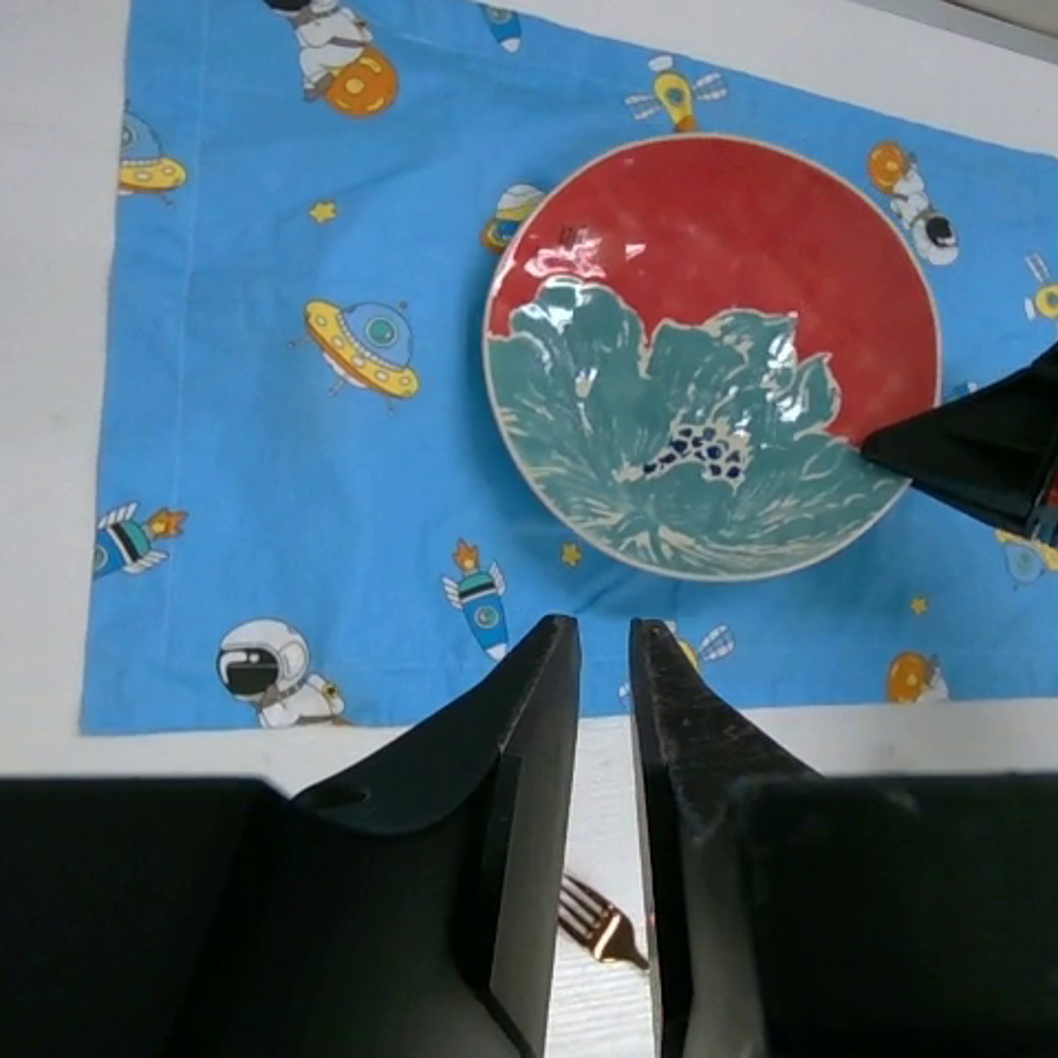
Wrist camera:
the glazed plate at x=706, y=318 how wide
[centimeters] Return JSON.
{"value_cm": 21.5}
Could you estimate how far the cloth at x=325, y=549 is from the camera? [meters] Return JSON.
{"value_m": 0.379}
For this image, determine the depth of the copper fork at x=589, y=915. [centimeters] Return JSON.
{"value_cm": 40.8}
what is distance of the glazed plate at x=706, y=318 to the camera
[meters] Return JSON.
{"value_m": 0.425}
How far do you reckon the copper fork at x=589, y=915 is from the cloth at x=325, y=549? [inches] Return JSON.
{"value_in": 8.3}
